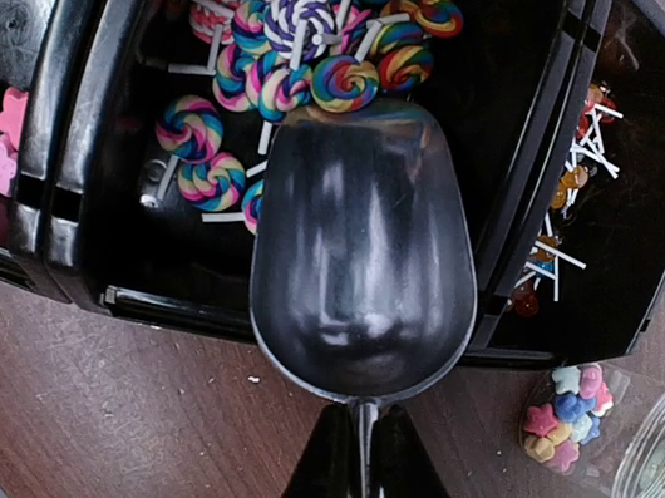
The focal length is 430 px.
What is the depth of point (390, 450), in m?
0.071
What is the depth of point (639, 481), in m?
0.172
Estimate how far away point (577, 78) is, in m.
0.113
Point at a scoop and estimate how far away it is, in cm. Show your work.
Location: (364, 294)
Edges: (252, 309), (474, 288)
Size in pixels = sqrt((474 - 252)^2 + (309 - 288)^2) = 223 px
Actual size: about 6.0 cm
Distance from the camera = focal length * actual size / size in pixels = 430 * 6.0 / 223 = 11.6 cm
